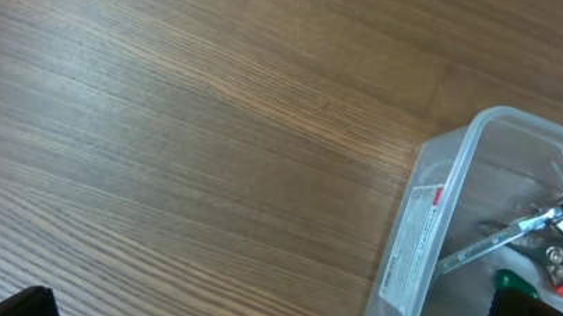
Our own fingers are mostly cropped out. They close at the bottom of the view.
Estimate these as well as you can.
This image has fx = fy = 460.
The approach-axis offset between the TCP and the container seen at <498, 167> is 24.5 cm.
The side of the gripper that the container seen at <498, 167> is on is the right.
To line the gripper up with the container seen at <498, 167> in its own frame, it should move 17.5 cm to the right and 9.9 cm down.
